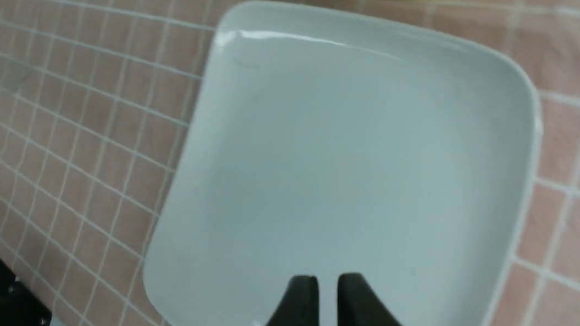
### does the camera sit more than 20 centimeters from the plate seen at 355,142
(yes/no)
Yes

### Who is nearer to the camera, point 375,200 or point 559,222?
Point 559,222

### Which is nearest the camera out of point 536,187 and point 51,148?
Point 536,187

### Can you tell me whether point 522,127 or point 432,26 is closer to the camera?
Point 522,127

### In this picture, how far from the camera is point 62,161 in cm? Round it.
56 centimeters

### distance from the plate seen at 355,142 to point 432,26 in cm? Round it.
8 centimeters

